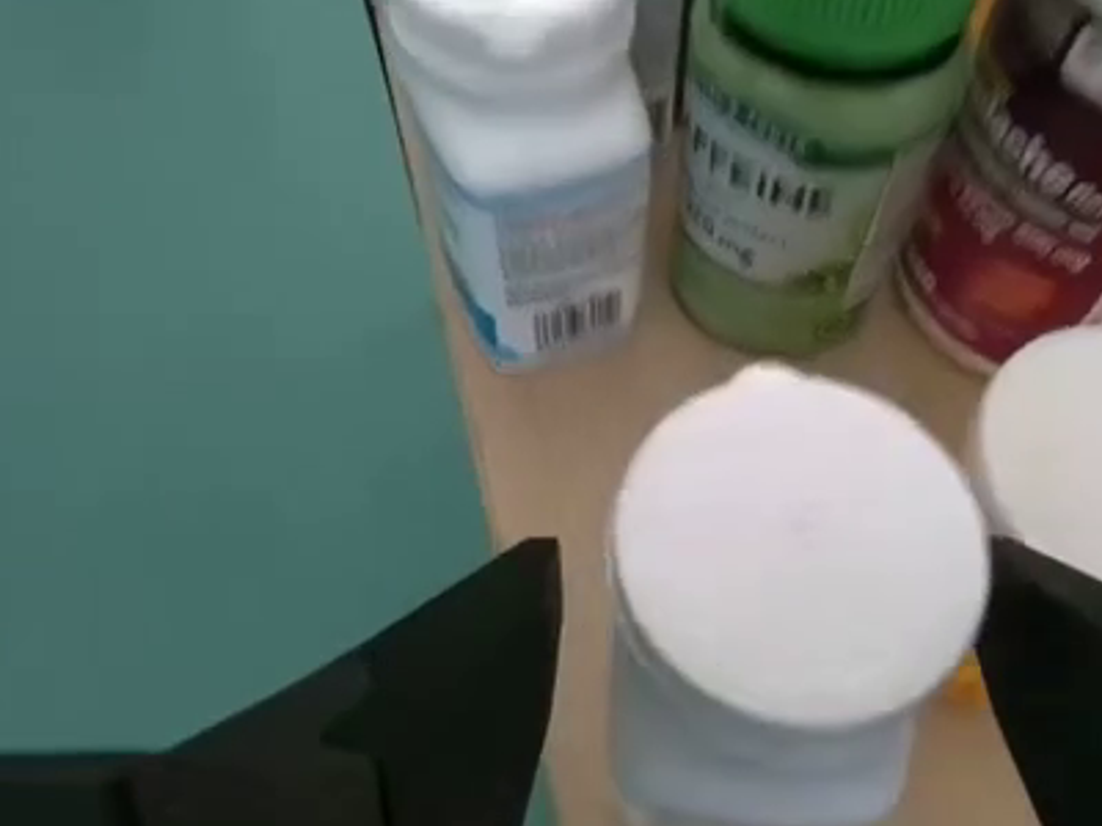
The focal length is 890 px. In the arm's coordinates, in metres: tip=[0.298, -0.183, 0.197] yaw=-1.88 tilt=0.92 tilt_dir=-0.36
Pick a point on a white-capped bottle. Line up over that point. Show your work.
White-capped bottle: pixel (800, 596)
Spot straight below the gripper: (762, 569)
Offset right in the picture: about -0.001 m
Offset up in the picture: about -0.013 m
Picture right, in the arm's axes = (cos(yaw), sin(yaw)) = (cos(-1.88), sin(-1.88)) = (-0.304, -0.953)
Picture up, in the arm's axes = (-sin(yaw), cos(yaw)) = (0.953, -0.304)
Move = offset right * picture right + offset up * picture up = -0.001 * (-0.304, -0.953) + (-0.013) * (0.953, -0.304) = (-0.012, 0.005) m
Target = tip + move = (0.298, -0.183) + (-0.012, 0.005) = (0.286, -0.178) m
Length of the move = sqrt((-0.012)^2 + 0.005^2) = 0.013 m
Lined up before moving (within 0.02 m)? 0.013 < 0.02, so yes
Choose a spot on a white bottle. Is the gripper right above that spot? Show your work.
White bottle: pixel (513, 125)
Spot straight below the gripper: (762, 569)
Offset right in the picture: about -0.037 m
Offset up in the picture: about 0.073 m
Picture right, in the arm's axes = (cos(yaw), sin(yaw)) = (cos(-1.88), sin(-1.88)) = (-0.304, -0.953)
Picture up, in the arm's axes = (-sin(yaw), cos(yaw)) = (0.953, -0.304)
Move = offset right * picture right + offset up * picture up = -0.037 * (-0.304, -0.953) + 0.073 * (0.953, -0.304) = (0.081, 0.013) m
Target = tip + move = (0.298, -0.183) + (0.081, 0.013) = (0.379, -0.170) m
Length of the move = sqrt(0.081^2 + 0.013^2) = 0.082 m
Lined up (within 0.02 m)? 0.082 >= 0.02, so no
